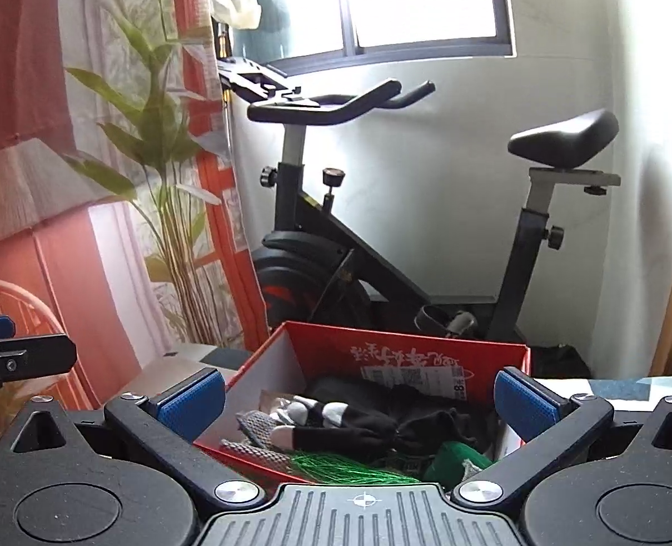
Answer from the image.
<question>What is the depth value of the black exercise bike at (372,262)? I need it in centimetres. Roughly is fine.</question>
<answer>About 101 centimetres.</answer>
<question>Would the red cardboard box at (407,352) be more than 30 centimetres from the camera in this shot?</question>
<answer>Yes.</answer>
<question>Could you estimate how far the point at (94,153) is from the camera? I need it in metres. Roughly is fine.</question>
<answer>About 0.57 metres.</answer>
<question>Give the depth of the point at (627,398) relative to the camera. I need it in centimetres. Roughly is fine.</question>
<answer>About 46 centimetres.</answer>
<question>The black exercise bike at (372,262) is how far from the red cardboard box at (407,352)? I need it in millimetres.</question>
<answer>About 546 millimetres.</answer>
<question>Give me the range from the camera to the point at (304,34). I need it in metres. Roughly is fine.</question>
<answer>About 1.27 metres.</answer>
